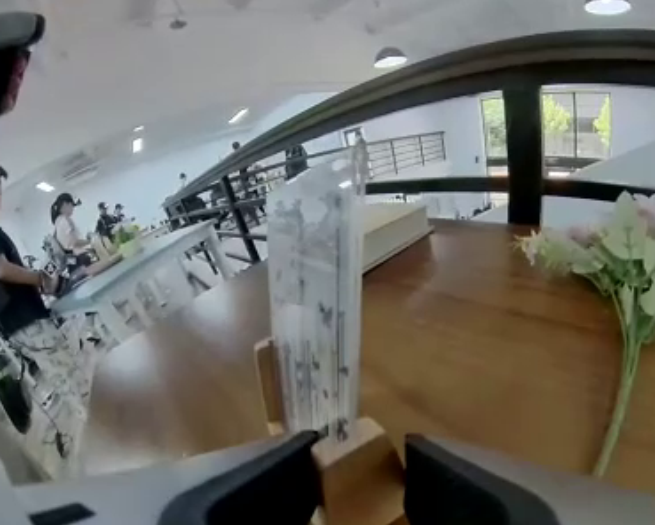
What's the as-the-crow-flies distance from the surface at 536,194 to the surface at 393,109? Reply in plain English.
A string stretched from the surface at 536,194 to the surface at 393,109 would measure 32.9 cm.
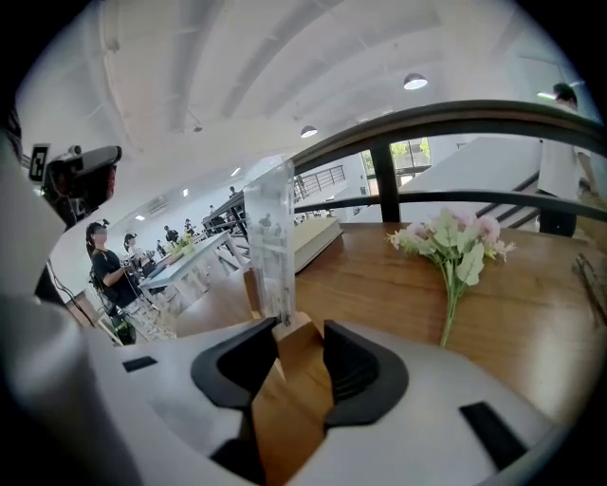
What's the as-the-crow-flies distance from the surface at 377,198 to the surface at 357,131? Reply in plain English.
A string stretched from the surface at 377,198 to the surface at 357,131 would measure 22.2 cm.
